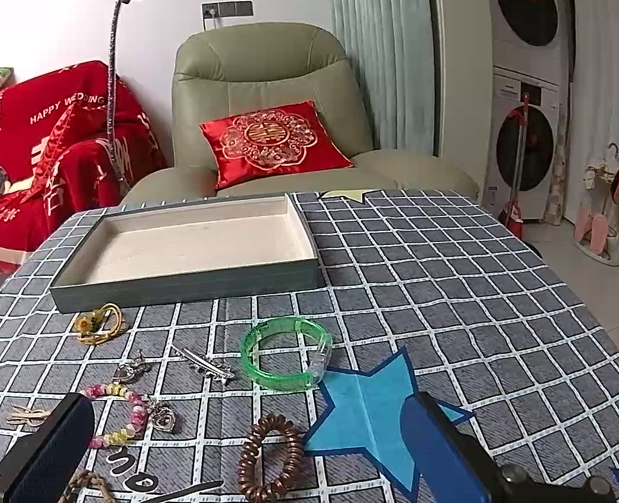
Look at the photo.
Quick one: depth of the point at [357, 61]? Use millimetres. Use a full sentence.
In camera coordinates, the point at [357, 61] has a depth of 1519 mm.
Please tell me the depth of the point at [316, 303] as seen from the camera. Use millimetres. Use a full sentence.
The point at [316, 303] has a depth from the camera of 356 mm.
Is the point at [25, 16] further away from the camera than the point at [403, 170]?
yes
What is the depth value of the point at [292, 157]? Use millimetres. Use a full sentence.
By my estimate, the point at [292, 157] is 1075 mm from the camera.
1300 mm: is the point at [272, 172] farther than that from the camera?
no
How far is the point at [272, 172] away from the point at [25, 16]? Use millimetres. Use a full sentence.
Measured point to point, the point at [272, 172] and the point at [25, 16] are 1772 mm apart.
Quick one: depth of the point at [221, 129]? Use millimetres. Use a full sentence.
Along the camera's viewing axis, the point at [221, 129] is 1179 mm out.
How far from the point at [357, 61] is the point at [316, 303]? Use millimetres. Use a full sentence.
The point at [316, 303] and the point at [357, 61] sit about 1506 mm from each other.
